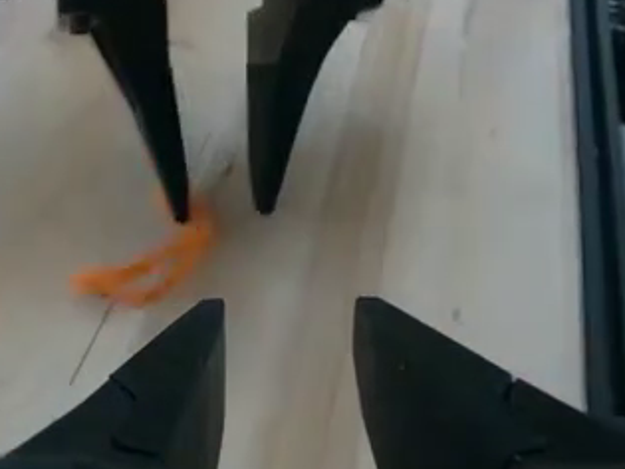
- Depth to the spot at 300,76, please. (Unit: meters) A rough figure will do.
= 0.20
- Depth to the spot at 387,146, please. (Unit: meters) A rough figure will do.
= 0.26
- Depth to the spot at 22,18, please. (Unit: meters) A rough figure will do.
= 0.27
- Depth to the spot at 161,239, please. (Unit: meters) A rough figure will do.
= 0.22
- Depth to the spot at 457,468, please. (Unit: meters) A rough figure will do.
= 0.07
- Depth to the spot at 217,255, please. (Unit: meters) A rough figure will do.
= 0.22
